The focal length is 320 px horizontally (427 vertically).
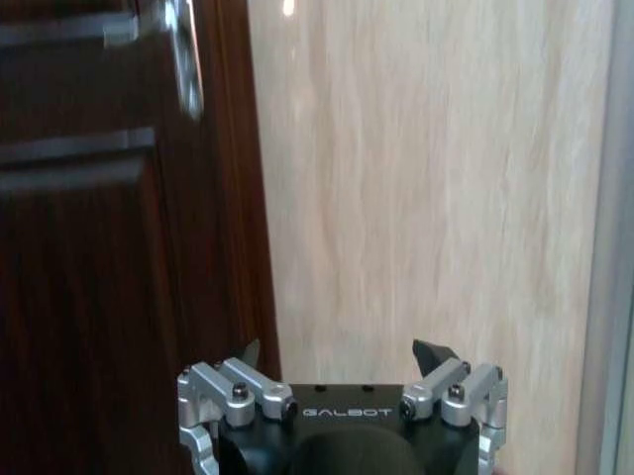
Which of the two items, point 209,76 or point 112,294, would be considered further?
point 112,294

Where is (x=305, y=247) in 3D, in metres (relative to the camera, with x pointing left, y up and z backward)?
(0.023, -0.003, -0.475)

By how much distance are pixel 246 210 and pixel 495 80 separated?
37.1cm

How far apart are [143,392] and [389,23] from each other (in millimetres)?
648

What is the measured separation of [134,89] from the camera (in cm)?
52.5

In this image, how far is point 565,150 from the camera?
18.16 inches

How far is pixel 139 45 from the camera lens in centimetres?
51.3

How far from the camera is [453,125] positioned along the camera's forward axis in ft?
1.481

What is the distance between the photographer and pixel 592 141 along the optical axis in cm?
46.1

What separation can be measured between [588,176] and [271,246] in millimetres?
470

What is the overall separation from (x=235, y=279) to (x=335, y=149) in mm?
199

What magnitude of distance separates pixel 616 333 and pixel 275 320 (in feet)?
1.623

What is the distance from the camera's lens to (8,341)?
59.6 centimetres

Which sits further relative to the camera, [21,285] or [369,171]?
[21,285]

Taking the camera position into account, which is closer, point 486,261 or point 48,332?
point 486,261

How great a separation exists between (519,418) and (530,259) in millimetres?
201

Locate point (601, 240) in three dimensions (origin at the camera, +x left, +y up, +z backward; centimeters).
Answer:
(-41.3, 0.4, -47.1)

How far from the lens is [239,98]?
0.419 metres

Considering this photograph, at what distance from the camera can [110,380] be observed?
2.020 ft

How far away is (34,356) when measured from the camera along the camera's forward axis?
0.603 m

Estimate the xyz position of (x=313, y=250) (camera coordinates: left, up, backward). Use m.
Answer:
(0.011, -0.007, -0.476)
